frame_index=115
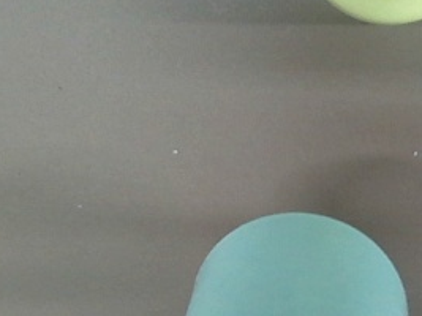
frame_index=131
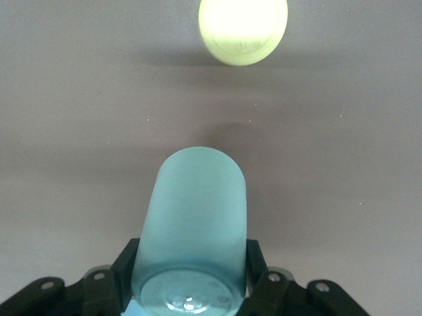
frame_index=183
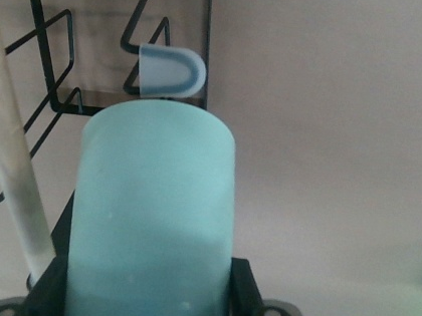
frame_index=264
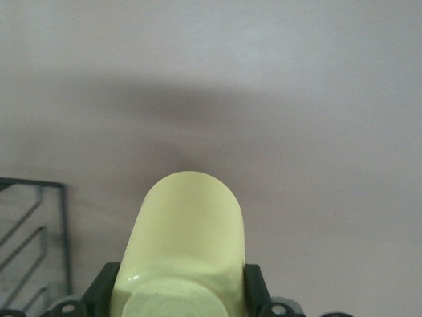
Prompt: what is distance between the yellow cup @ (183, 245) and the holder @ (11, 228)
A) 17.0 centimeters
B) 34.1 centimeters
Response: B) 34.1 centimeters

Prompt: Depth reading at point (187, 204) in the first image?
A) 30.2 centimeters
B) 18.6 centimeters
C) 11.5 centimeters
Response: A) 30.2 centimeters

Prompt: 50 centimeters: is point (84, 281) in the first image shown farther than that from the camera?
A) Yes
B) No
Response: B) No

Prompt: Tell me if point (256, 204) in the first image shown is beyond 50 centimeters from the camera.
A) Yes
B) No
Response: B) No

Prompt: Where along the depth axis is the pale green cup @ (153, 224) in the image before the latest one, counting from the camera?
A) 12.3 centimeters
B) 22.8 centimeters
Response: A) 12.3 centimeters

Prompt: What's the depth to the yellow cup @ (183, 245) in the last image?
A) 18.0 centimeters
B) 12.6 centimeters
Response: B) 12.6 centimeters

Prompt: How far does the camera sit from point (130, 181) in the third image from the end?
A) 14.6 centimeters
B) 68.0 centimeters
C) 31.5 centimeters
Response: C) 31.5 centimeters

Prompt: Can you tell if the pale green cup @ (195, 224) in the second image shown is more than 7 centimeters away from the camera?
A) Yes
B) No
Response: A) Yes

